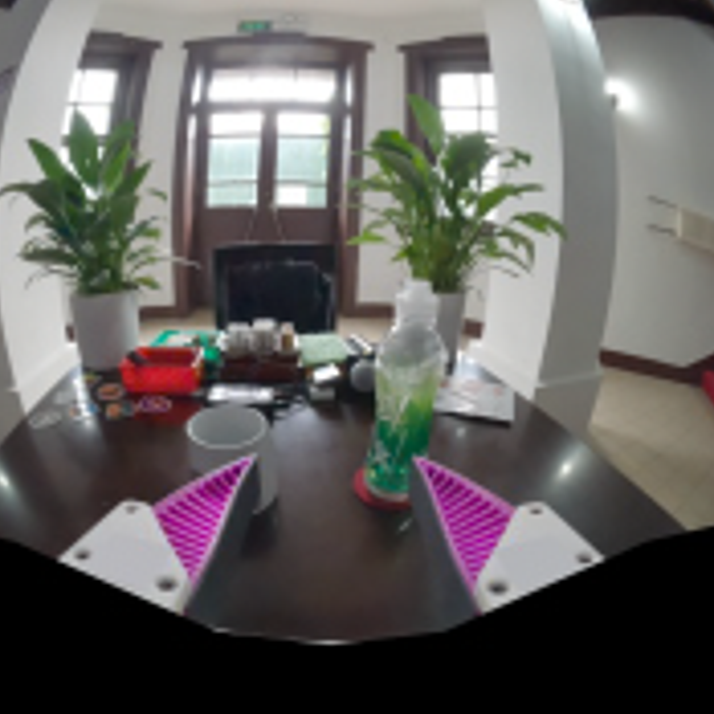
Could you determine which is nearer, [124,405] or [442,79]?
[124,405]

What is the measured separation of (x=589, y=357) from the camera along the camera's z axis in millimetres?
1336

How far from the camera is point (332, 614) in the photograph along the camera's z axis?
0.765 feet

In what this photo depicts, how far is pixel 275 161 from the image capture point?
320.2 cm

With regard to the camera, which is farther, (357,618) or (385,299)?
(385,299)

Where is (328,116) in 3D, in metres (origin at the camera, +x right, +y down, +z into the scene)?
(-0.263, -2.491, 3.094)

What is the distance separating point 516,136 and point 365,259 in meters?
2.360

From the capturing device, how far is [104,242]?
0.511 meters

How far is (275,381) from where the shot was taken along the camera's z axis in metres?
0.609

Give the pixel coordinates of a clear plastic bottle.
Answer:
(401, 401)

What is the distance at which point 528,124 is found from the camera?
1085 mm

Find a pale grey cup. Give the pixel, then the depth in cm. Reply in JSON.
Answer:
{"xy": [234, 422], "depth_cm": 36.4}

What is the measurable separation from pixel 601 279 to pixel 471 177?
3.186ft

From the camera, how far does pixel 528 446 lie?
0.470m

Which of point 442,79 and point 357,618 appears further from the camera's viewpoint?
point 442,79

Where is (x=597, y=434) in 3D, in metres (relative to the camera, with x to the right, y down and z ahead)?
(1.433, 0.498, 1.715)

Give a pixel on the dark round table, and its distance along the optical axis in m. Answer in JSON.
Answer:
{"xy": [303, 540], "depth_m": 0.312}

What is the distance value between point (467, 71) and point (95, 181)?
3.609 m

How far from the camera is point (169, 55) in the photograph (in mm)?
2179

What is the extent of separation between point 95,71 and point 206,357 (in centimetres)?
369.3
